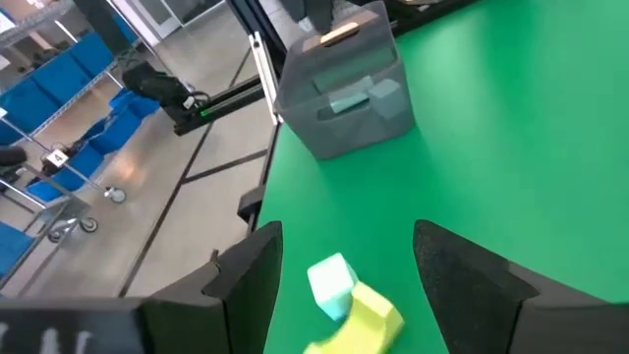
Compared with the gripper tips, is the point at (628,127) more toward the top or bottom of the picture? Top
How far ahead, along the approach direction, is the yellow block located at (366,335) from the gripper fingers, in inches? 2.4
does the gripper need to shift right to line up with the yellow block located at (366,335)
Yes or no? Yes
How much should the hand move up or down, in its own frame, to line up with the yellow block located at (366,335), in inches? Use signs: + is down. 4.4
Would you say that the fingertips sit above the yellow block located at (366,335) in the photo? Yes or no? Yes
